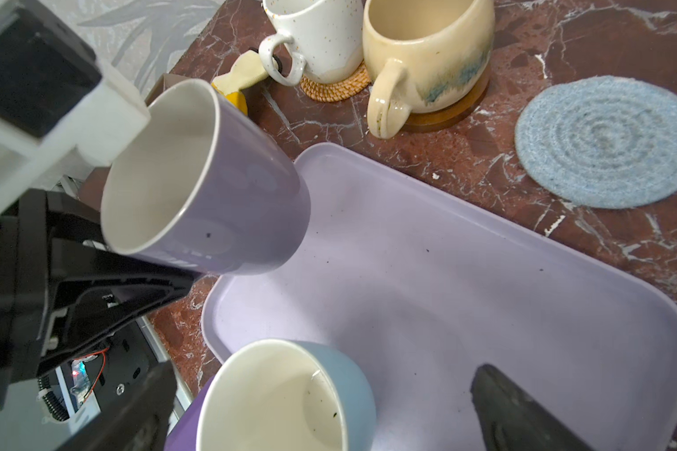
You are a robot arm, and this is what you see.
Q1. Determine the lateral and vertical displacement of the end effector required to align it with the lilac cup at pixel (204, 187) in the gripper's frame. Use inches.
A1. left by 1.8 in, then up by 1.5 in

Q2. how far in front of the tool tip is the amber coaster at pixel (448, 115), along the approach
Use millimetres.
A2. 215 mm

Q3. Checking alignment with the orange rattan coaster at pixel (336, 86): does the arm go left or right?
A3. right

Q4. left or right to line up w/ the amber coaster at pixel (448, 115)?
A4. right

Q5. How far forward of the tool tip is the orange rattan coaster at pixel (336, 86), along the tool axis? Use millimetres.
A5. 309 mm

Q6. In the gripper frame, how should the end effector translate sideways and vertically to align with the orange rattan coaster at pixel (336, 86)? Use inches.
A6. right by 0.9 in, then up by 1.8 in

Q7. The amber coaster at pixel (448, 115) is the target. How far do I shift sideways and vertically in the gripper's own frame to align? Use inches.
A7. right by 4.8 in, then up by 1.3 in

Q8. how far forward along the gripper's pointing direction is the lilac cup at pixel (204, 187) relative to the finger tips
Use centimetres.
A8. 5.2 cm

